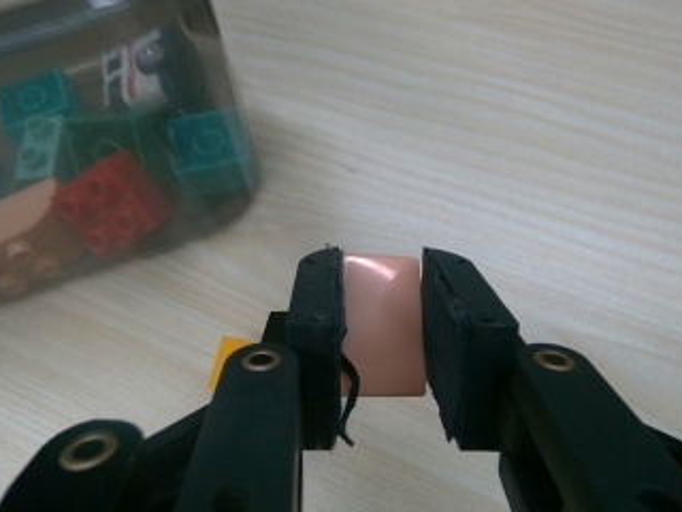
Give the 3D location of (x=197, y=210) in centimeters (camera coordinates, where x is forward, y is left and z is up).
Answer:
(19.8, 6.1, 2.0)

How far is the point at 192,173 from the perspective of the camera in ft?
0.63

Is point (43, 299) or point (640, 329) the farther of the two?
point (43, 299)

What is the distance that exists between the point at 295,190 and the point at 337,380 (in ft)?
0.50

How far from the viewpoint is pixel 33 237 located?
0.590 ft

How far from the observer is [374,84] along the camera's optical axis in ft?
0.80

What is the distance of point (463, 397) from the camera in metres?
0.08

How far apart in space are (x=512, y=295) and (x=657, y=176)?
93 millimetres

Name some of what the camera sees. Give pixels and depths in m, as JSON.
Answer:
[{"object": "pink block", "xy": [380, 325], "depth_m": 0.102}]

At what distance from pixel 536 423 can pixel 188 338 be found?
0.536ft

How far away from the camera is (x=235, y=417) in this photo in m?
0.06

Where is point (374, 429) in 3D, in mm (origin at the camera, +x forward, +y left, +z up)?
(179, -13, -67)

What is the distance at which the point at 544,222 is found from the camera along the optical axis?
0.21 meters

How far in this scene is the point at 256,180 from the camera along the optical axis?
0.21m

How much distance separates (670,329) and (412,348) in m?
0.14

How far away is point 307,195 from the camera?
0.22m

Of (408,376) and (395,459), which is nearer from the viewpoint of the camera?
(408,376)

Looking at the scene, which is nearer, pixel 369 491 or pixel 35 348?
pixel 369 491
